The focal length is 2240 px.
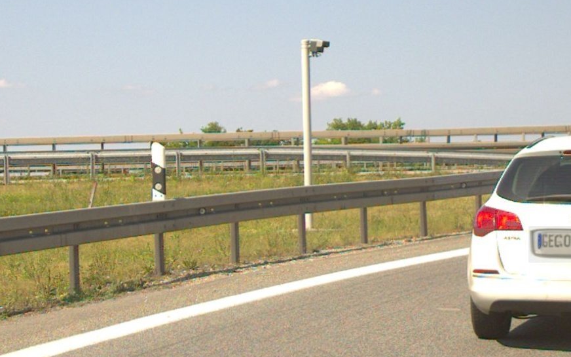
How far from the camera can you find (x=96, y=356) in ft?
47.7

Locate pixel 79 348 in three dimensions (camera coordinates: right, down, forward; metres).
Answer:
(-1.38, 1.13, 14.95)

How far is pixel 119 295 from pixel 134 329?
2559 mm

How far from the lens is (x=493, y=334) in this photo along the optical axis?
15.5m

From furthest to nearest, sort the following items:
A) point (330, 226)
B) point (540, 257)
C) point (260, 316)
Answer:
point (330, 226)
point (260, 316)
point (540, 257)

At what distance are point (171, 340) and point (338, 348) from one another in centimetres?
119

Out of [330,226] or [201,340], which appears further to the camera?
[330,226]

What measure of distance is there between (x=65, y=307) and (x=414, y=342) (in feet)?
10.8

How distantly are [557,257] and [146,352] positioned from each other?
2.78 meters

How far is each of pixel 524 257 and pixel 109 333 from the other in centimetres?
310

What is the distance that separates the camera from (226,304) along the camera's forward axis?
18491 mm

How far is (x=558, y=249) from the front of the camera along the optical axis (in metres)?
14.8

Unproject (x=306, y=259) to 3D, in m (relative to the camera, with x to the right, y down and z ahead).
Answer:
(0.22, 0.86, 23.77)

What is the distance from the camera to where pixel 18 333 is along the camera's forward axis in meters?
15.8

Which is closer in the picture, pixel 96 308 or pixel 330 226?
pixel 96 308

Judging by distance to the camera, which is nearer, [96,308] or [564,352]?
[564,352]

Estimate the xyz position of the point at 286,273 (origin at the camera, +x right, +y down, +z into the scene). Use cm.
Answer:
(1, 91, 2170)

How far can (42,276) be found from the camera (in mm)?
21637

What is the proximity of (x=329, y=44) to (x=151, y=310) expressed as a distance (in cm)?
1299

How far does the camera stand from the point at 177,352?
14.9 m

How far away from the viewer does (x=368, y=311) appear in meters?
18.3

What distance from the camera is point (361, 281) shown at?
21.1m

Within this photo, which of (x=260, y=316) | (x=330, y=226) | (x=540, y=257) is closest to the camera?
(x=540, y=257)
